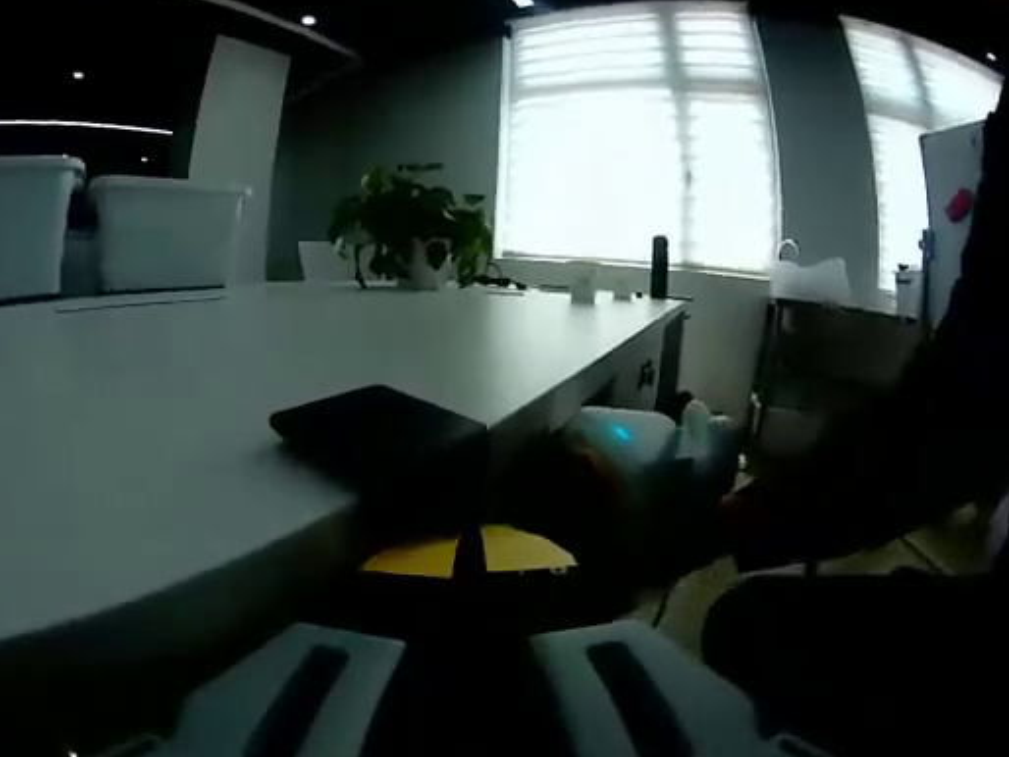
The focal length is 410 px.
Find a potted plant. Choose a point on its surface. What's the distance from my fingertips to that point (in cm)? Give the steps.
Where the fingertips would meet: pixel (459, 486), depth ≈ 12.4 cm
Potted plant: pixel (423, 232), depth ≈ 95.5 cm
Forward = object depth - fingertip depth = 95.5 - 12.4 = 83.1 cm
Right of the fingertips ≈ -10.3 cm
Down from the fingertips ≈ -27.2 cm
Distance = sqrt(forward^2 + right^2 + down^2) = sqrt(83.1^2 + (-10.3)^2 + (-27.2)^2) = 88.0 cm
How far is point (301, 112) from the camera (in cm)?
365.1
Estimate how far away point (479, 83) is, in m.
2.585
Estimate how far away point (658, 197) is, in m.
2.064
